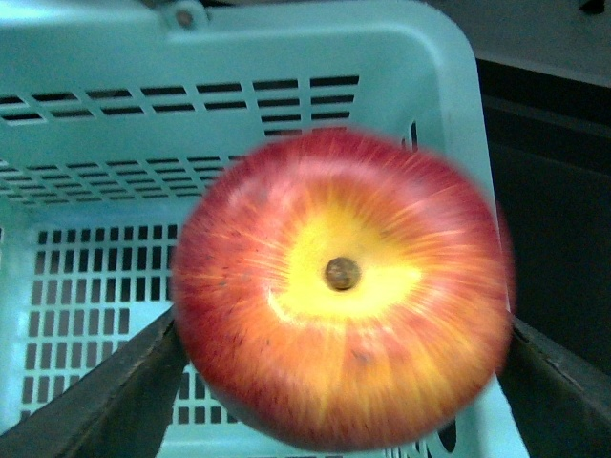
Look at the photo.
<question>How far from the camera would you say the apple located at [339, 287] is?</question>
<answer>7.4 cm</answer>
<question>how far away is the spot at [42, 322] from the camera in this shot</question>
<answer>32.8 cm</answer>
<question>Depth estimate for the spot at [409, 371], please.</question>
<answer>6.7 cm</answer>
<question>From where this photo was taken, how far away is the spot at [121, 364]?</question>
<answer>7.2 cm</answer>
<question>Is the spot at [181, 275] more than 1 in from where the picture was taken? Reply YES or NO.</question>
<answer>YES</answer>
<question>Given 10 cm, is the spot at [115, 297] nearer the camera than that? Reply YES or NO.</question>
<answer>NO</answer>
